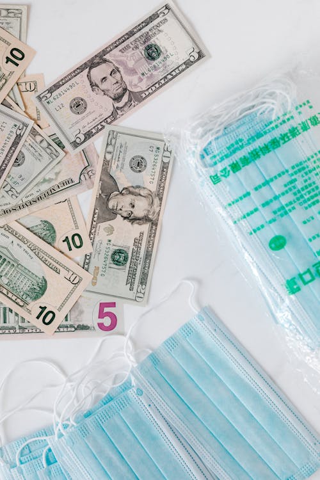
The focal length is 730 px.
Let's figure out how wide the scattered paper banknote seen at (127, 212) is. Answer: approx. 6.6 cm
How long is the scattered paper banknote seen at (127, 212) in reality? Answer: approx. 15.4 cm
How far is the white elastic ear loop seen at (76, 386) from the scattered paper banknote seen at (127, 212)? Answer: approx. 16.5 cm
